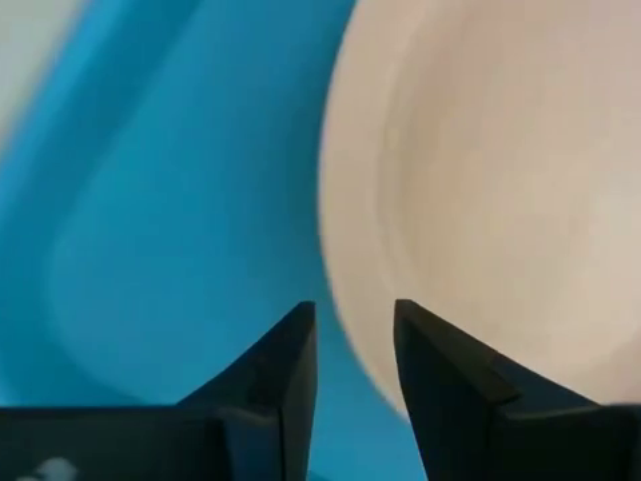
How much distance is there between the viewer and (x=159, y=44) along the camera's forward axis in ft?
0.45

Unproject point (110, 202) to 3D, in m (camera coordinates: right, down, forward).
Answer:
(-0.073, -0.013, 0.149)

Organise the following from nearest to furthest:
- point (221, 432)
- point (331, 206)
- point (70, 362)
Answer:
point (221, 432) < point (331, 206) < point (70, 362)

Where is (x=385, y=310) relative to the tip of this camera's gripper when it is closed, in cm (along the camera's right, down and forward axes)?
(1.4, 0.5, 4.5)

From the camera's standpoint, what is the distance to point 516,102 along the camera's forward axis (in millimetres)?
172

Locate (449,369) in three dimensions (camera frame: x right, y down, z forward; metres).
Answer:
(0.022, 0.022, 0.073)

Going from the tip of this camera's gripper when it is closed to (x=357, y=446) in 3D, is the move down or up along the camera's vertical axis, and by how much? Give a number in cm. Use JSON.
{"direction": "down", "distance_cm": 7.5}

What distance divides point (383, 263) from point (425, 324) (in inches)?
2.70

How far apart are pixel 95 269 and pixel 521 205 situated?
0.560 feet

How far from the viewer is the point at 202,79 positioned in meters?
0.15

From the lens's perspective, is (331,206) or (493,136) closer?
(331,206)

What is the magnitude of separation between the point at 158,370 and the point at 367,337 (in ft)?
0.28

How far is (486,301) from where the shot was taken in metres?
0.19

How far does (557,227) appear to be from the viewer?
19.1cm

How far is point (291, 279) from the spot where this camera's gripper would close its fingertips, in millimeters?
65

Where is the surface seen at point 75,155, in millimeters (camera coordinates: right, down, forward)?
(-77, -27, 134)

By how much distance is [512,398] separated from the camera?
0.06 m

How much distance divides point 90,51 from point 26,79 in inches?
1.36

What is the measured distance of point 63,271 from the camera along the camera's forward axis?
151 millimetres

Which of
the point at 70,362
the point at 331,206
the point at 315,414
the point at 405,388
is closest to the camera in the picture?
the point at 405,388

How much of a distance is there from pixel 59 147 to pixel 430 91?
0.12 m

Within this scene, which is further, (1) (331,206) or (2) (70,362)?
(2) (70,362)

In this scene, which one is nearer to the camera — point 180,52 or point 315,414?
point 180,52

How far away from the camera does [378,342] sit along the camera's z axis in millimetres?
149

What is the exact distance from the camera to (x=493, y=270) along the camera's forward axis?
18.9cm

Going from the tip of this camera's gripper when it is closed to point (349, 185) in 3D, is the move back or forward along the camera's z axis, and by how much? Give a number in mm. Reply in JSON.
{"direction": "forward", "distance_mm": 31}

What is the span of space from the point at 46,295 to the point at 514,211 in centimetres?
18.6
